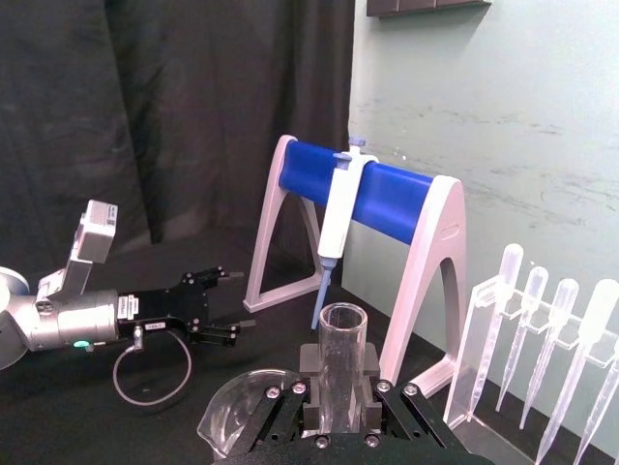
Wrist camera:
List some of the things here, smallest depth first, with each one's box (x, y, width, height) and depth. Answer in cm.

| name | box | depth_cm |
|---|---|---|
| clear plastic pipette | [536, 279, 83, 186] | 27.0 |
| clear plastic pipette | [519, 279, 60, 150] | 29.3 |
| clear plastic pipette | [496, 266, 52, 146] | 31.1 |
| clear glass beaker | [197, 369, 103, 91] | 31.6 |
| clear plastic pipette | [467, 243, 56, 178] | 31.7 |
| clear acrylic rack | [444, 273, 175, 192] | 34.6 |
| white and blue micropipette | [311, 139, 66, 190] | 41.4 |

